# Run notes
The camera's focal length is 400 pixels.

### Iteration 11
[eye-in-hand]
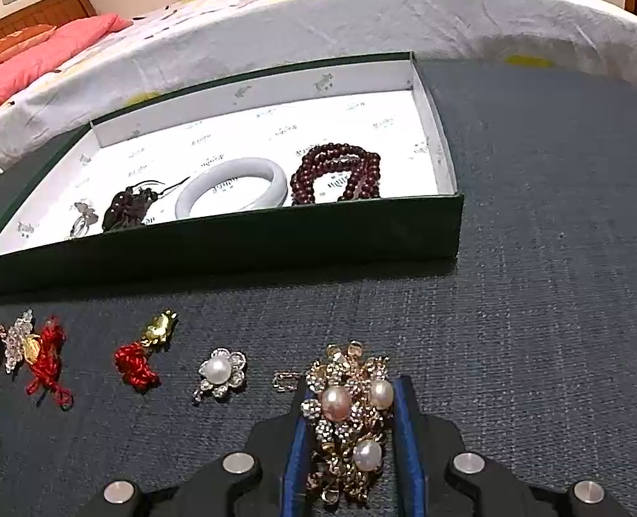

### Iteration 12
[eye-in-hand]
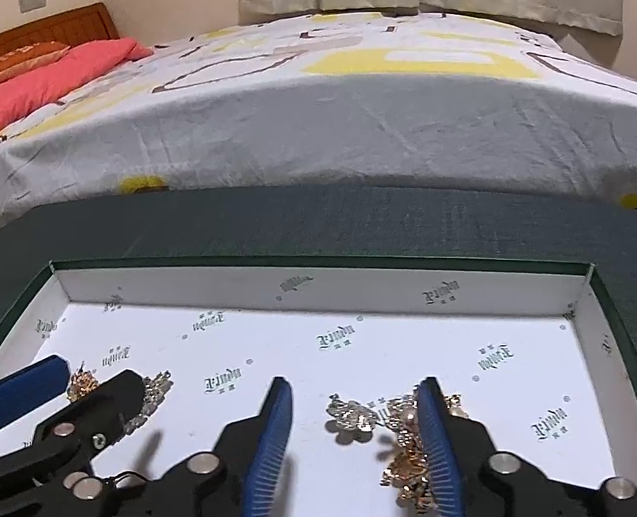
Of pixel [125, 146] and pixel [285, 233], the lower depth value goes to pixel [285, 233].
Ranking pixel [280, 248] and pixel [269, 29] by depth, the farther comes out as pixel [269, 29].
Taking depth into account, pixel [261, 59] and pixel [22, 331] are 52.6 centimeters apart.
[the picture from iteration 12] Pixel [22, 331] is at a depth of 19.6 centimeters.
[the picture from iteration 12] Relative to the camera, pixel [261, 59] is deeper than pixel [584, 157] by 26.4 centimeters.
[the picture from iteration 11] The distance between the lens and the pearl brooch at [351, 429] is 10.8 centimeters.
